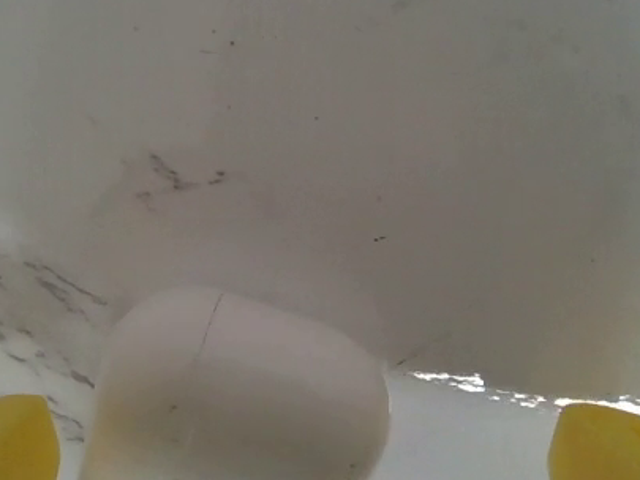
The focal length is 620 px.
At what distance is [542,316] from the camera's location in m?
0.097

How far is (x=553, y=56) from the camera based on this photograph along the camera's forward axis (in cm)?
8.4

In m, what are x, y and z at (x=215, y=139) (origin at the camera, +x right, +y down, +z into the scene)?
(-0.016, -0.015, 0.092)

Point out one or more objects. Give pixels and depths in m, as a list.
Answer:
- white rounded charging case [229, 472]: 0.088 m

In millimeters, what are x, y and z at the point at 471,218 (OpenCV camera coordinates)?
(23, -3, 93)

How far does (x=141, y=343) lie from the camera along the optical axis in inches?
3.57

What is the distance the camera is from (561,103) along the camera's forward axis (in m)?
0.086

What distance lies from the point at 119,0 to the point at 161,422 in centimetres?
6.0

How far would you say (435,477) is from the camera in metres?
0.108

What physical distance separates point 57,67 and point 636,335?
9.7 cm

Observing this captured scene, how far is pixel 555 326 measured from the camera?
0.319 ft

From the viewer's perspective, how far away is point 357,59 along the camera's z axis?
86 millimetres

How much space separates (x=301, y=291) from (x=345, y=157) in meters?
0.023

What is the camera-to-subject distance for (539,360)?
0.326 feet

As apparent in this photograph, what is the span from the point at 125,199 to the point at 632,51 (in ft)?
0.249
